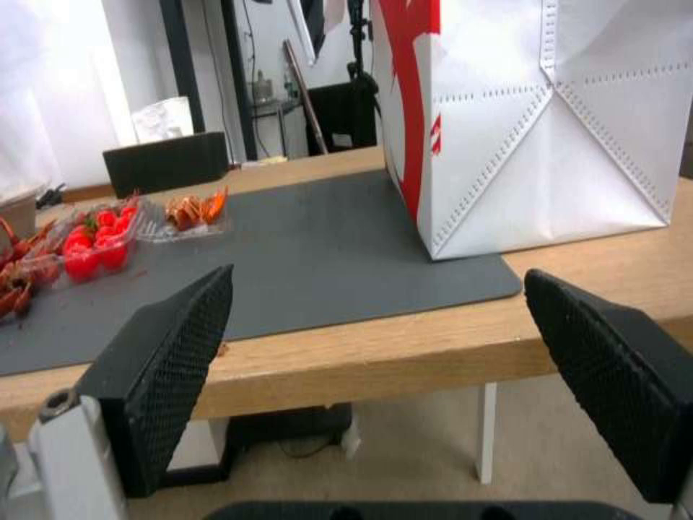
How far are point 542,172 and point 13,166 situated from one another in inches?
44.39

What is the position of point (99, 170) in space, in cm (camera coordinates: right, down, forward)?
(-58.9, -16.0, 81.9)

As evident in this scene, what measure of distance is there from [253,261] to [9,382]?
0.19 metres

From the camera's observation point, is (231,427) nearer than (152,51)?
No

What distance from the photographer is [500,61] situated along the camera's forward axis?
25.5 centimetres

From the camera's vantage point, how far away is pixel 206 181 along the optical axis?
77.2 cm

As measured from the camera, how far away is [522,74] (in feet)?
0.85

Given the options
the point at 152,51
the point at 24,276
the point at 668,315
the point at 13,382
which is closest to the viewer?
the point at 668,315

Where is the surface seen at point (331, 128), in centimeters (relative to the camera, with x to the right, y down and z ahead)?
(-13.1, -77.0, 272.3)

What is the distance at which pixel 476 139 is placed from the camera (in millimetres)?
268

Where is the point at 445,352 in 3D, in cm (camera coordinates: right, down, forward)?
(5.7, 4.1, 20.9)

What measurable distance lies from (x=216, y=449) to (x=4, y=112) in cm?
88.3

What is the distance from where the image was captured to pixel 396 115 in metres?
0.35

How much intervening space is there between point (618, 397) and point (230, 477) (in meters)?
1.27

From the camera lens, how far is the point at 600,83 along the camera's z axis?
0.26 metres

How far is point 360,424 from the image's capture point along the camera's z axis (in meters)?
1.26

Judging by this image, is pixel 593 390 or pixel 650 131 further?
pixel 650 131

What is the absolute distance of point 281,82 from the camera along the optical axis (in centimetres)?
263.6

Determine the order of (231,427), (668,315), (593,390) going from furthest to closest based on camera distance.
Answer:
(231,427)
(668,315)
(593,390)

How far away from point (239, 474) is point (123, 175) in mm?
792

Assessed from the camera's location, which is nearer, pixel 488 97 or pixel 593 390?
pixel 593 390

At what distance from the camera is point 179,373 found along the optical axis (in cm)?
8.5

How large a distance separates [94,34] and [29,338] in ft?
2.26
